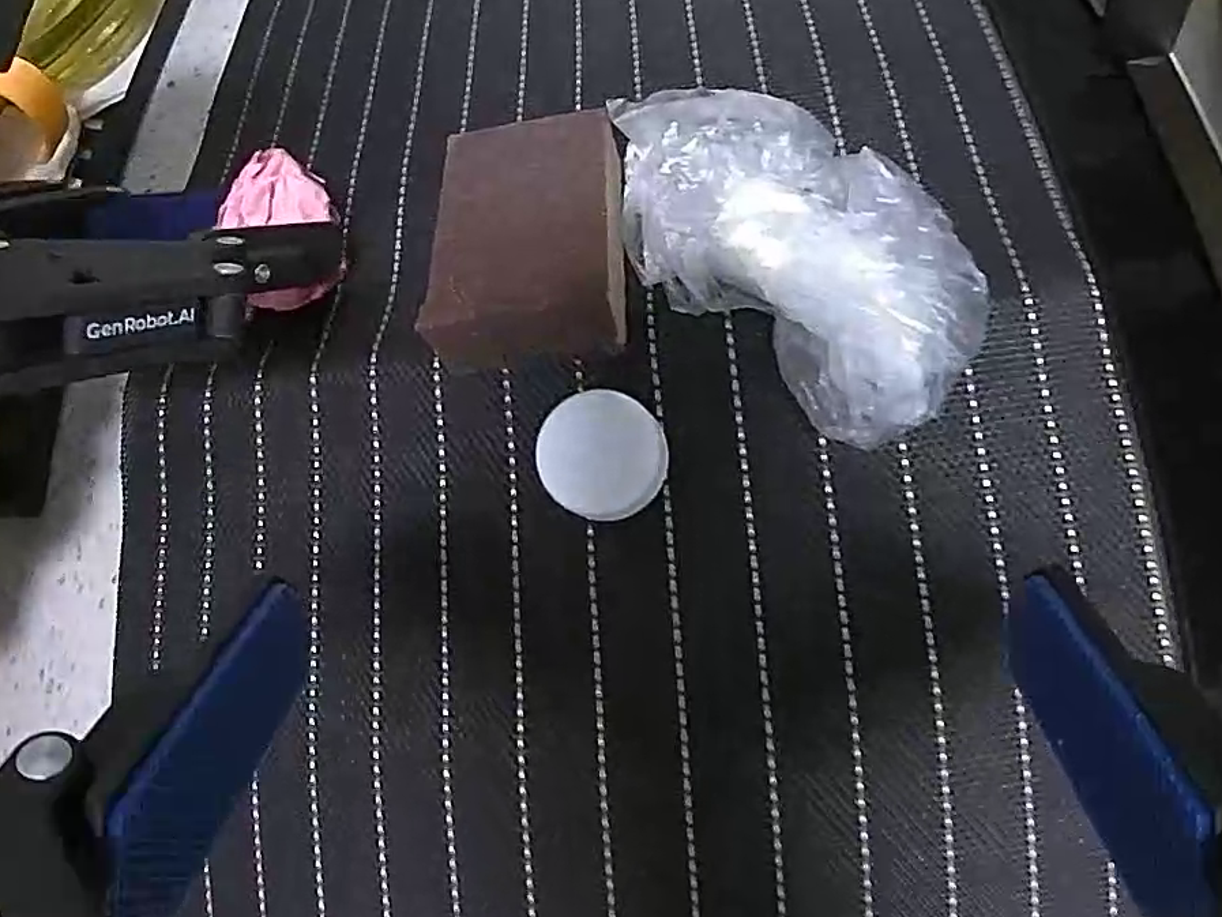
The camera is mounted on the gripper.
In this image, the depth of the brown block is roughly 21 cm.
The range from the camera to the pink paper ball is 23 cm.
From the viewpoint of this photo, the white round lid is 20 cm away.
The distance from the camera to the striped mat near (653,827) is 18 cm.
